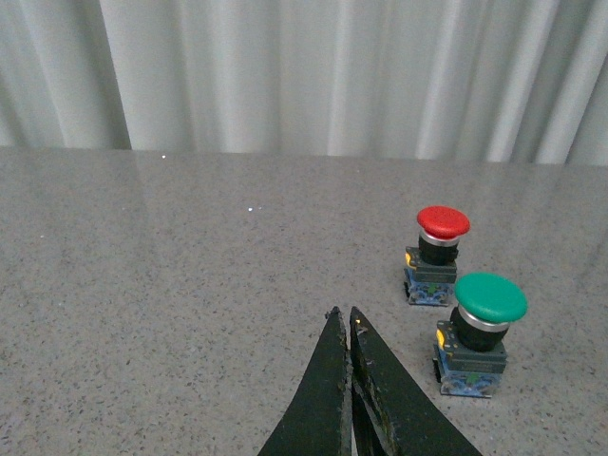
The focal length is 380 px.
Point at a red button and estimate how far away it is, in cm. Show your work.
Position in the image: (444, 222)
Opposite edges: (418, 222), (469, 222)
Apparent size = 469 − 418 = 51 px
True size ≈ 3.7 cm
Distance = focal length × true size / apparent size = 380 × 3.7 / 51 = 27.6 cm
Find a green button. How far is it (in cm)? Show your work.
Position in the image: (490, 296)
Opposite edges: (456, 297), (524, 297)
Apparent size = 524 − 456 = 68 px
True size ≈ 3.5 cm
Distance = focal length × true size / apparent size = 380 × 3.5 / 68 = 19.6 cm
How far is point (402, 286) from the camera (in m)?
0.333
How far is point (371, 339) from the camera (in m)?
0.084
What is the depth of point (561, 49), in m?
0.540
